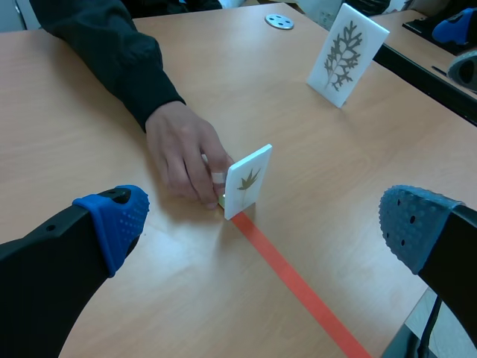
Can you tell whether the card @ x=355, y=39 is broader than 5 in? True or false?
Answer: False.
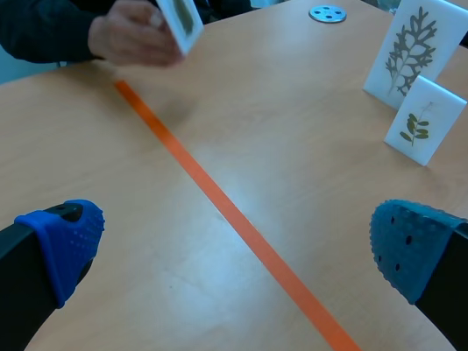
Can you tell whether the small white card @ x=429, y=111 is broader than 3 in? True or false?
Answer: False.
